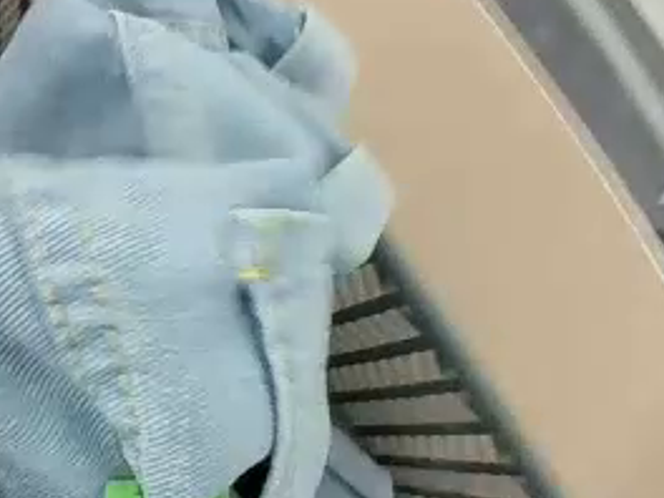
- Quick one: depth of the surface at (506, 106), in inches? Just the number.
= 18
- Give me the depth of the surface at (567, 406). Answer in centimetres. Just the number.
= 45
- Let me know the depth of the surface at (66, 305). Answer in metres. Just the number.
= 0.14
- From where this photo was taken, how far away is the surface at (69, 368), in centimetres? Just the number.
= 14
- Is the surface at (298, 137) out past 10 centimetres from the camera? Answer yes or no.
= Yes
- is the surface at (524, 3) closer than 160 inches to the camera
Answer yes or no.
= Yes
